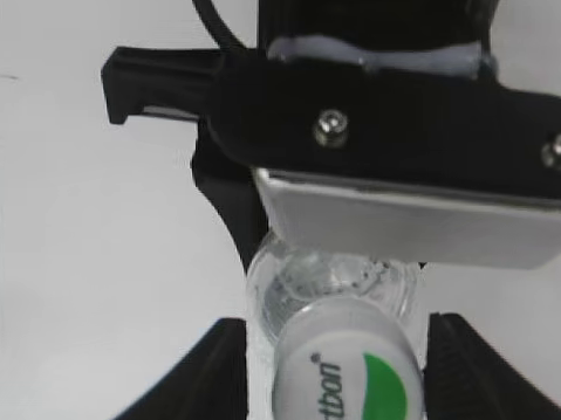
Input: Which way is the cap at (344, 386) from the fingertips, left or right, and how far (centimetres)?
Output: Right: 0.1 cm.
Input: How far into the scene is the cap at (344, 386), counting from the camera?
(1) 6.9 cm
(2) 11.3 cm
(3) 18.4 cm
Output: (2) 11.3 cm
